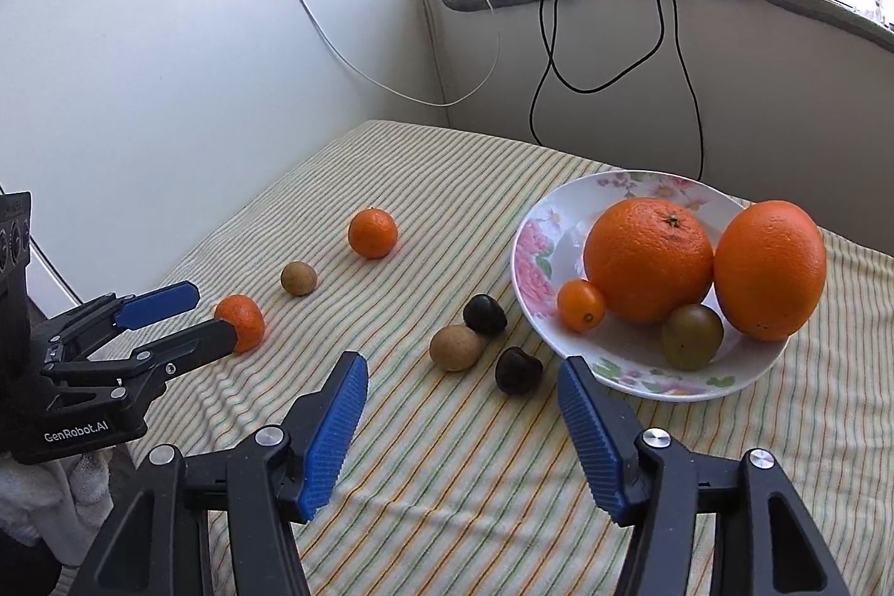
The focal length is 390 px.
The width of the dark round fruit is 2.5 cm.
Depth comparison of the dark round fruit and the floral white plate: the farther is the floral white plate.
